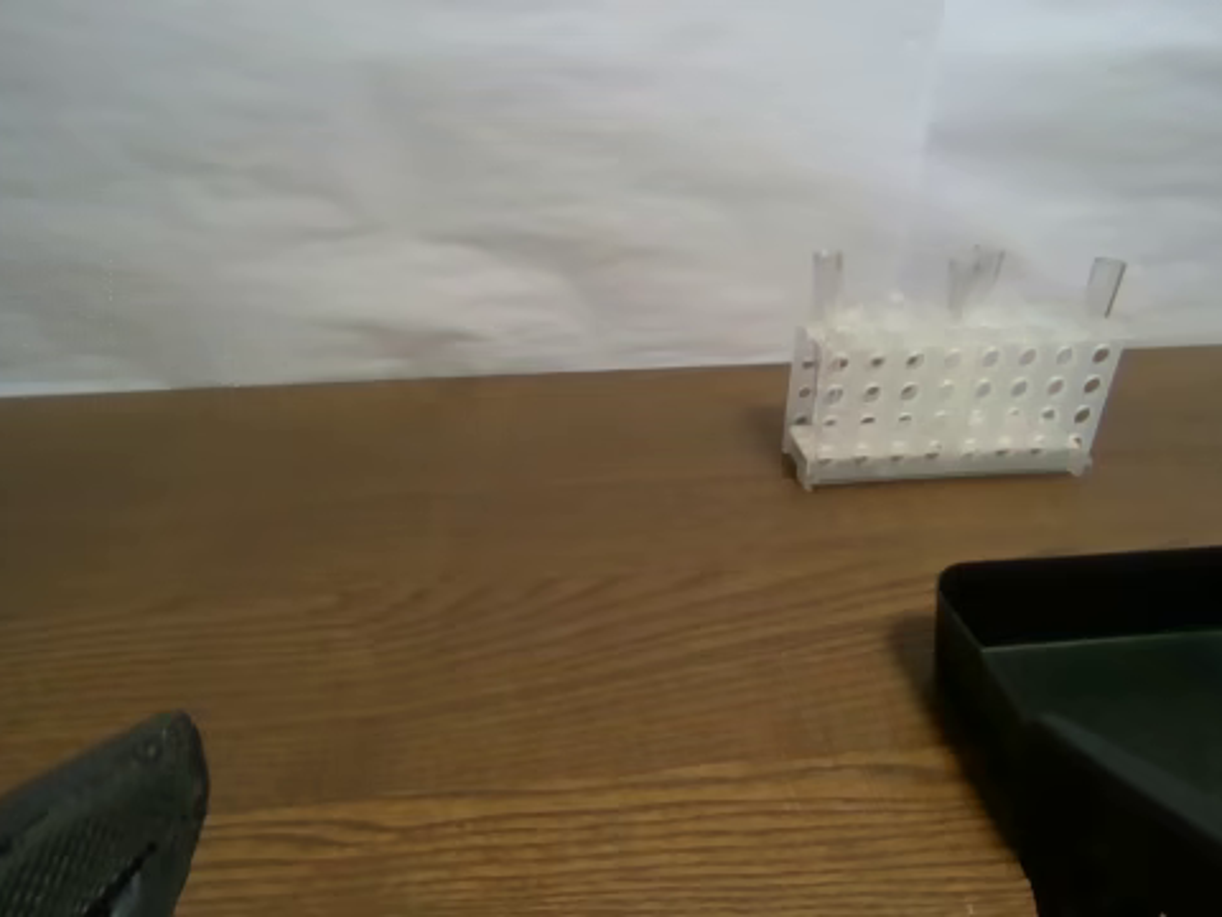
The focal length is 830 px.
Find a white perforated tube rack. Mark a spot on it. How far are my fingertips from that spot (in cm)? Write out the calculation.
Where the fingertips would meet: pixel (604, 765), depth ≈ 9.7 cm
White perforated tube rack: pixel (938, 393), depth ≈ 47.9 cm
Forward = object depth − fingertip depth = 47.9 − 9.7 = 38.2 cm
Right of the fingertips ≈ 19.4 cm
Down from the fingertips ≈ -7.5 cm
Straight-line distance = √(forward² + right² + down²) = √(38.2² + 19.4² + (-7.5)²) = 43.5 cm
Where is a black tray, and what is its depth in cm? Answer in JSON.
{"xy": [1187, 689], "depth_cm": 34.4}
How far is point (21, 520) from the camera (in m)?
0.462
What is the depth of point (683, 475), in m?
0.505
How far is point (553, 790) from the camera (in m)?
0.304
